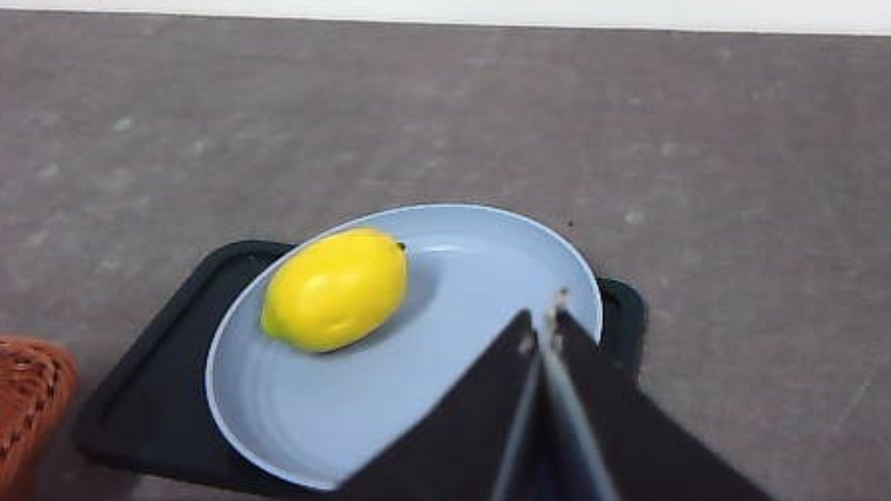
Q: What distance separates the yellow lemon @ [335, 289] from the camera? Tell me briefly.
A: 44.9 cm from the camera.
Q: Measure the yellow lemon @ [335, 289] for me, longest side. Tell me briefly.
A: close to 7.9 cm
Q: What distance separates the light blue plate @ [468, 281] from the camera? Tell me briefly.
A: That's 51.0 cm.
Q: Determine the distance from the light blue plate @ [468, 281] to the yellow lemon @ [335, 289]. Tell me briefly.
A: It comes to 8.7 cm.
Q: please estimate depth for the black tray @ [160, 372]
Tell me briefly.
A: 47.5 cm from the camera.
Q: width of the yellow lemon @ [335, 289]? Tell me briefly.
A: I'd put it at 5.5 cm.
